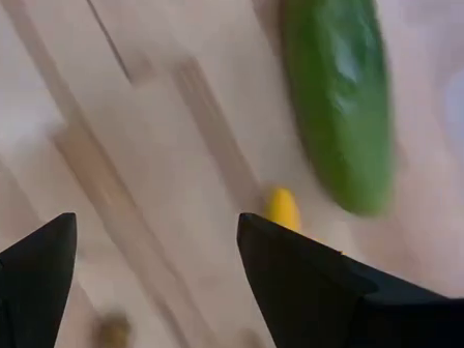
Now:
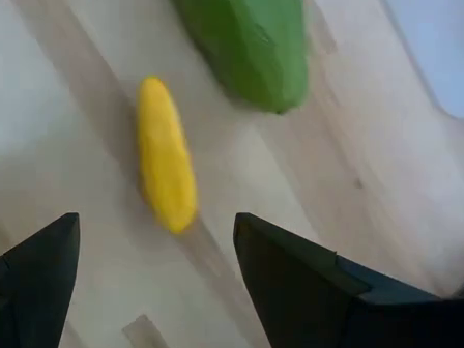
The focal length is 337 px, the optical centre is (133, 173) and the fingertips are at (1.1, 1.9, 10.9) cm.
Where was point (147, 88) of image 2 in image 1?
[280, 196]
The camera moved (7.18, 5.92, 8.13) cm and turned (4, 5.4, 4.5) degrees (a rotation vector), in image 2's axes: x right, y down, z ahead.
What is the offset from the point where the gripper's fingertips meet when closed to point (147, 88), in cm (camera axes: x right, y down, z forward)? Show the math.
In image 1: (280, 196)
Lens distortion: small
Corrected for the turn = (280, 196) rotated by (-4, -5.4, -4.5) degrees = (247, 208)
Shift in y = 208 − 88 = 120 px
Pixels from centre = 208 − 173 = 35 px
Depth = (focal length × move down − pixels from centre × move ahead) / shift = (337 × 5.92 − 35 × 8.13) / 120 = (1995.04 − 284.55) / 120 = 1710.49 / 120 = 14.3 cm
Right of the camera = (x − centre x) × depth / focal length = (147 − 133) × 14.3 / 337 = 0.6 cm
Down from the camera = (y − centre y) × depth / focal length = (88 − 173) × 14.3 / 337 = -3.6 cm
From the fingertips = (right, down, depth) − fingertips = (0.6, -3.6, 14.3) − (1.1, 1.9, 10.9) = (-0.5, -5.5, 3.4) cm
Between the fingers? no
